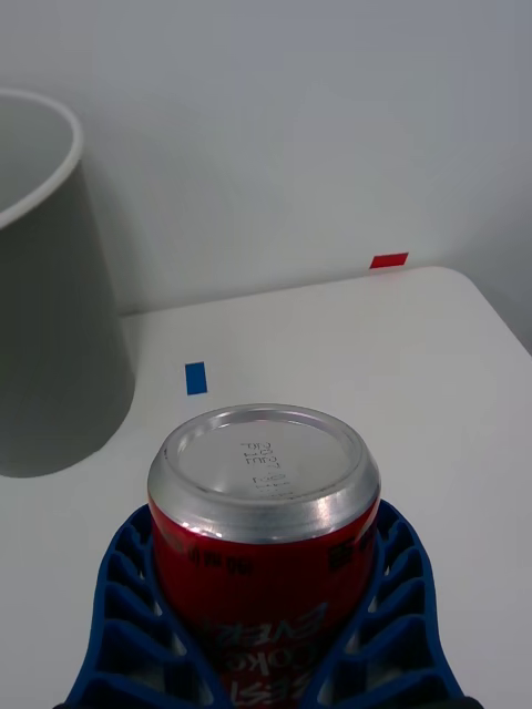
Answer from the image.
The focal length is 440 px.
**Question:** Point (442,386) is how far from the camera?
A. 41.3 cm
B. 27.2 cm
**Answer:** A. 41.3 cm

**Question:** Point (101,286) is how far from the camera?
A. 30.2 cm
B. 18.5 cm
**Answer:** A. 30.2 cm

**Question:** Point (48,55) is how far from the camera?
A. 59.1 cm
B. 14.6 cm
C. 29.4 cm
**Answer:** C. 29.4 cm

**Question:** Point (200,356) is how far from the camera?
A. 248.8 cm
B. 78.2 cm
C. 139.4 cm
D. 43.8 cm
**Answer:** D. 43.8 cm

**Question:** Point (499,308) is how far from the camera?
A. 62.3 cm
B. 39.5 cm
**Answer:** A. 62.3 cm

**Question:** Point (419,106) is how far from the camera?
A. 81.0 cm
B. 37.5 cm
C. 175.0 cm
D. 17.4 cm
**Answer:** B. 37.5 cm

